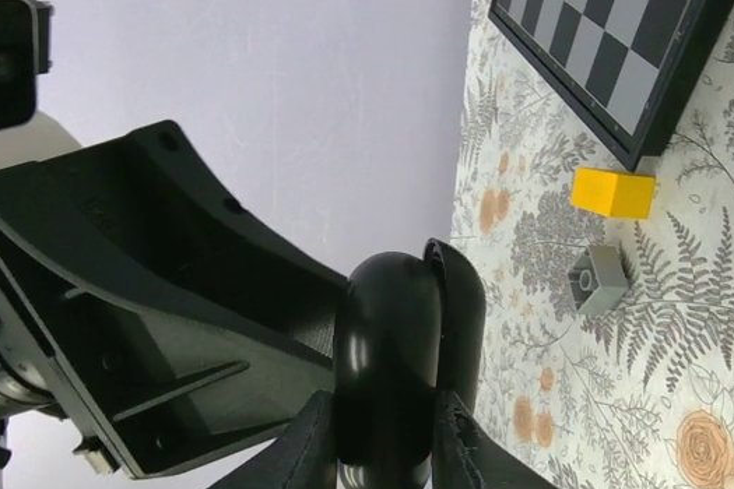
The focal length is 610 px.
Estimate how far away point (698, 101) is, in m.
0.311
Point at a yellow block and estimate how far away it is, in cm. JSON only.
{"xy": [615, 194], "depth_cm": 34.3}
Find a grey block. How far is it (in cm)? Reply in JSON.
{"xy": [599, 282], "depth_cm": 35.9}
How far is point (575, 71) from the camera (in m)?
0.399
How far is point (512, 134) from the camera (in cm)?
55.3
